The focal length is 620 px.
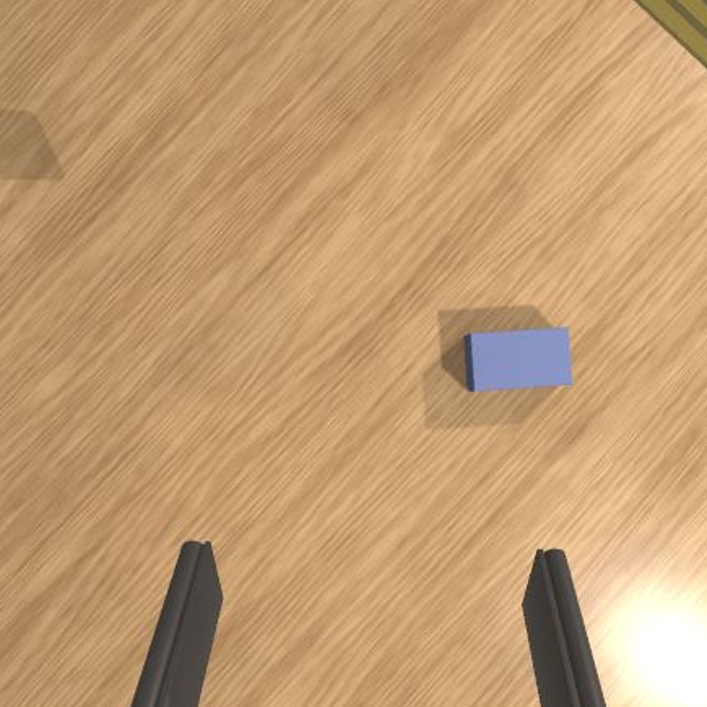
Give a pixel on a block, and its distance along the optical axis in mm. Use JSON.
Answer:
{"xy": [517, 360], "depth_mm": 292}

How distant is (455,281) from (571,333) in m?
0.06

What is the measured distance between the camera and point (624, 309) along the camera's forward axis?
0.31 m

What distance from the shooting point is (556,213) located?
0.32 metres

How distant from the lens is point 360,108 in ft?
1.04

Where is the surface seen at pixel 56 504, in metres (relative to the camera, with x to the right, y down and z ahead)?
(-0.144, 0.074, 0.308)

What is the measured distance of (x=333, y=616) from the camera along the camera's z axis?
30.4 centimetres

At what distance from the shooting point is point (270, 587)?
0.30 metres

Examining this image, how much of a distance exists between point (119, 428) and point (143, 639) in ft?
0.34

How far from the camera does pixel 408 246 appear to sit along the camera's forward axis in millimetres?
314

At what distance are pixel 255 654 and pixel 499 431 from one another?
16.3cm

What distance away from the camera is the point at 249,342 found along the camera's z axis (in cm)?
31.2

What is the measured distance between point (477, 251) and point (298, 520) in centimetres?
16.1

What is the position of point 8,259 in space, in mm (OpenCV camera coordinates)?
(-168, -46, 315)

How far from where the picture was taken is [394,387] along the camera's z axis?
0.31 meters
